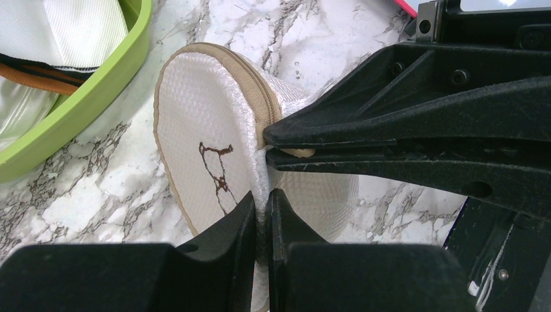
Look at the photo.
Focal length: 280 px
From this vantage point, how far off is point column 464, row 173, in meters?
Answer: 0.099 m.
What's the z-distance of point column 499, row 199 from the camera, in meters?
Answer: 0.098 m.
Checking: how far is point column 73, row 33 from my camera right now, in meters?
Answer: 0.269 m.
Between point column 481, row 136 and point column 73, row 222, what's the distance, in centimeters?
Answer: 34.1 cm.
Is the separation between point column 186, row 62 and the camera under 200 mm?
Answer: Yes.
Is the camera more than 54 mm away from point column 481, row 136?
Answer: Yes.
